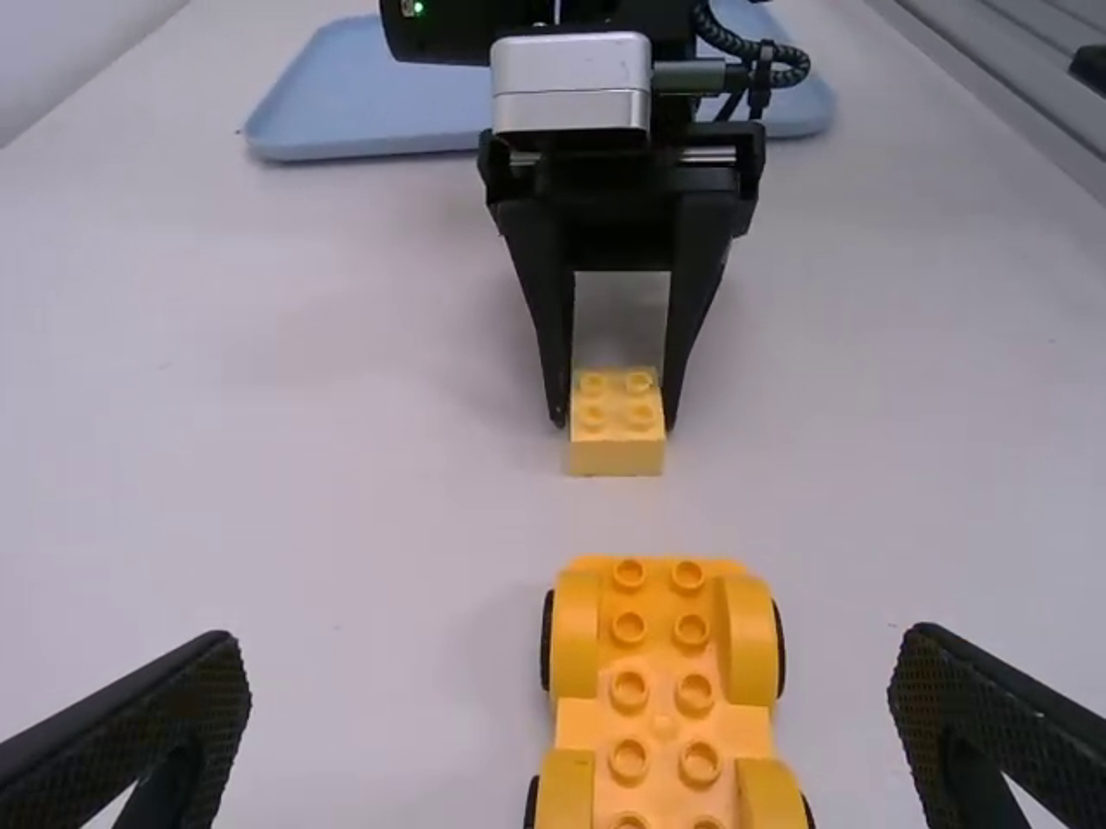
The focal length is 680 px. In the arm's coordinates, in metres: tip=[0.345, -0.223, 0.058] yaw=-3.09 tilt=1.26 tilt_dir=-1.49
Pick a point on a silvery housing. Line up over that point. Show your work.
Silvery housing: at (571, 87)
Spot straight below the gripper: (602, 810)
Gap right in the image ~ 0.003 m
Gap up in the image ~ 0.138 m
Image right, in the arm's axes = (cos(yaw), sin(yaw)) = (cos(-3.09), sin(-3.09)) = (-0.999, -0.052)
Image up, in the arm's axes = (-sin(yaw), cos(yaw)) = (0.052, -0.999)
Move = gap right * image right + gap up * image up = 0.003 * (-0.999, -0.052) + 0.138 * (0.052, -0.999) = (0.004, -0.138) m
New position = tip + move = (0.345, -0.223) + (0.004, -0.138) = (0.349, -0.361) m
Distance to move = sqrt(0.004**2 + (-0.138)**2) = 0.138 m
Lined up before moving (within 0.02 m)? 0.138 >= 0.02, so no
